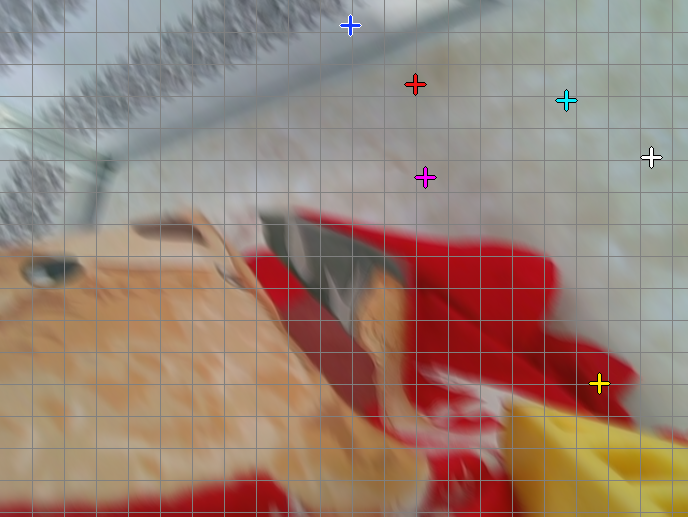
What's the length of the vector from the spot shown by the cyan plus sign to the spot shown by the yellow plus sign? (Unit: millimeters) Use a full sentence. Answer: As the crow flies, the spot shown by the cyan plus sign to the spot shown by the yellow plus sign is 194 mm.
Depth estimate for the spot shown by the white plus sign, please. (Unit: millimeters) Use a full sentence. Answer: The spot shown by the white plus sign appears at a camera distance of 258 mm.
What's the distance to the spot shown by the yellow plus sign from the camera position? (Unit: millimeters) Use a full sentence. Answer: From where the picture was taken, the spot shown by the yellow plus sign is about 230 mm away.
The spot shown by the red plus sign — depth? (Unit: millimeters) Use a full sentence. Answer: The range from the camera to the spot shown by the red plus sign is 379 mm.
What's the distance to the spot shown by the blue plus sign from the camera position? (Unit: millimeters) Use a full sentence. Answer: In this image, the depth of the spot shown by the blue plus sign is roughly 426 mm.
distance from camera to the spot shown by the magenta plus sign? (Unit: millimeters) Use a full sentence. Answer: The range from the camera to the spot shown by the magenta plus sign is 344 mm.
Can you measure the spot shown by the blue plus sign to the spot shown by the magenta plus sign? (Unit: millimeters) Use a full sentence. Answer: The distance separating the spot shown by the blue plus sign and the spot shown by the magenta plus sign is roughly 198 mm.
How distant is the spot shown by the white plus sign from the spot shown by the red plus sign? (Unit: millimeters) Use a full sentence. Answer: The vector from the spot shown by the red plus sign to the spot shown by the white plus sign has a length of 199 mm.
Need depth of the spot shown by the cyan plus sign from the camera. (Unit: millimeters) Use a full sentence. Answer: The photo places the spot shown by the cyan plus sign at a depth of 297 mm.
